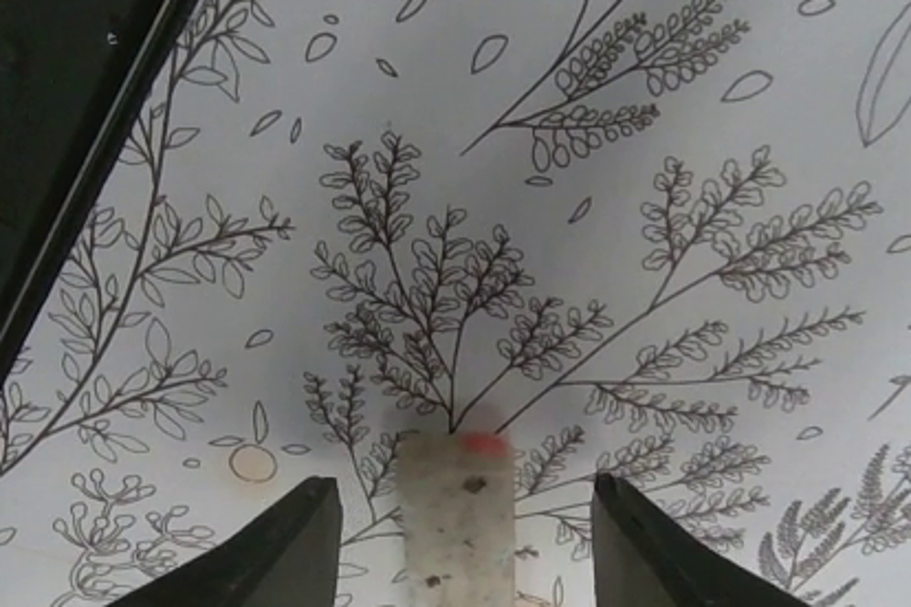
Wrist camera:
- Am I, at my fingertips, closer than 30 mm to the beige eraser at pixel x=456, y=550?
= Yes.
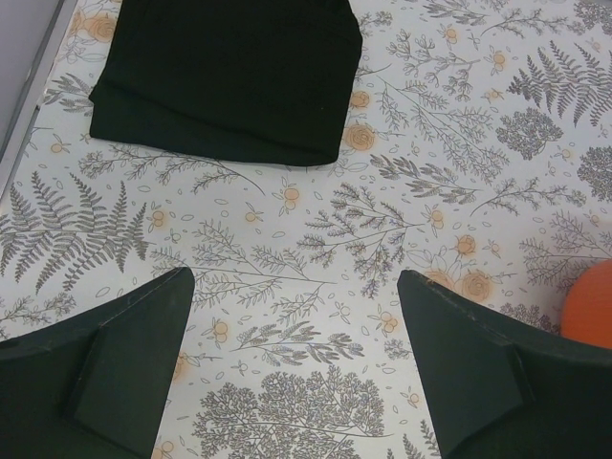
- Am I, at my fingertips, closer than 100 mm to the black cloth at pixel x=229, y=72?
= No.
